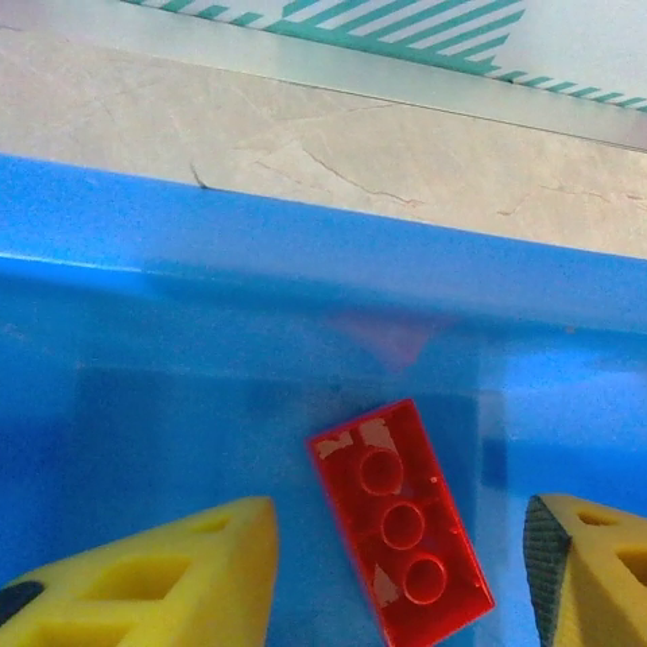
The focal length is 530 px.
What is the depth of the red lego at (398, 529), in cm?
14.4
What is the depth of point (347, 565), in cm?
16.0
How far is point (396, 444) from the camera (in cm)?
15.2
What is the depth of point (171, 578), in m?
0.07
